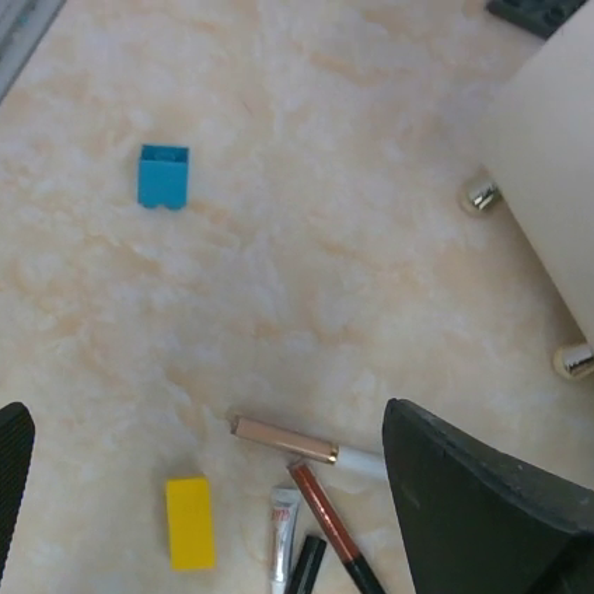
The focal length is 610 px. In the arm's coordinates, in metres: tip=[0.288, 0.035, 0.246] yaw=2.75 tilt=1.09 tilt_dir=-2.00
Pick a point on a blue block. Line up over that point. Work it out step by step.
Blue block: at (161, 160)
Where the gripper would land: (178, 448)
Offset right in the image: about -0.014 m
Offset up in the image: about 0.176 m
Image right, in the arm's axes = (cos(yaw), sin(yaw)) = (cos(2.75), sin(2.75)) = (-0.924, 0.382)
Image up, in the arm's axes = (-sin(yaw), cos(yaw)) = (-0.382, -0.924)
Move = offset right * image right + offset up * image up = -0.014 * (-0.924, 0.382) + 0.176 * (-0.382, -0.924) = (-0.054, -0.168) m
Target = tip + move = (0.288, 0.035) + (-0.054, -0.168) = (0.234, -0.133) m
Length of the move = sqrt((-0.054)^2 + (-0.168)^2) = 0.176 m
Already lined up (within 0.02 m)? 0.176 >= 0.02, so no
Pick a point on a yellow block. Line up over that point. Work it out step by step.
Yellow block: at (187, 491)
Where the gripper would land: (178, 448)
Offset right in the image: about 0.005 m
Offset up in the image: about -0.024 m
Image right, in the arm's axes = (cos(yaw), sin(yaw)) = (cos(2.75), sin(2.75)) = (-0.924, 0.382)
Image up, in the arm's axes = (-sin(yaw), cos(yaw)) = (-0.382, -0.924)
Move = offset right * image right + offset up * image up = 0.005 * (-0.924, 0.382) + (-0.024) * (-0.382, -0.924) = (0.005, 0.024) m
Target = tip + move = (0.288, 0.035) + (0.005, 0.024) = (0.293, 0.059) m
Length of the move = sqrt(0.005^2 + 0.024^2) = 0.025 m
Already lined up (within 0.02 m)? 0.025 >= 0.02, so no
